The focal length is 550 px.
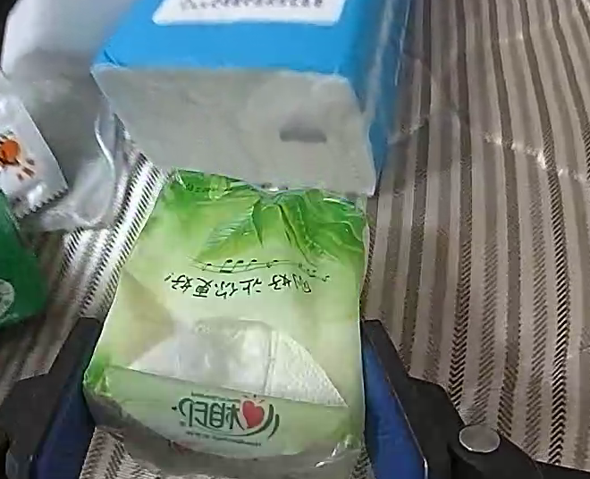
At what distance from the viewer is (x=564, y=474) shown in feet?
0.252

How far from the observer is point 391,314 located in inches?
6.56

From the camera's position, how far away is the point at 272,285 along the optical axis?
0.114 m

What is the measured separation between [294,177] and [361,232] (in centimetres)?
6.2

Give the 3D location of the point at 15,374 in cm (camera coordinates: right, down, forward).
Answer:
(-9.8, 5.1, 17.5)

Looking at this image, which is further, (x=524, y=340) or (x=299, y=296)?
(x=524, y=340)

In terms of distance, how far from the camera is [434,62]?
221 mm

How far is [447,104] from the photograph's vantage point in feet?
0.679

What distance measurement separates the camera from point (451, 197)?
0.603 feet

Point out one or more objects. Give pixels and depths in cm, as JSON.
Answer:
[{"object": "light green tissue pack", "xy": [237, 307], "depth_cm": 10.9}, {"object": "blue tissue pack", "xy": [273, 4], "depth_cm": 16.1}]

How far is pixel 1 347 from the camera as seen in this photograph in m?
0.182

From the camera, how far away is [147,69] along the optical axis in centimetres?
15.9

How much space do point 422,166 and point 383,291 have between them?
0.167 ft

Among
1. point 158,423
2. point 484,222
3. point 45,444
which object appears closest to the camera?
point 45,444

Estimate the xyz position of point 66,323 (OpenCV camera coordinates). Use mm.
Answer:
(-81, 31, 184)

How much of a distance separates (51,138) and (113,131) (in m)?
0.028

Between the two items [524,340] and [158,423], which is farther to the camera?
[524,340]

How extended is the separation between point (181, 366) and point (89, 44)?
0.138 metres
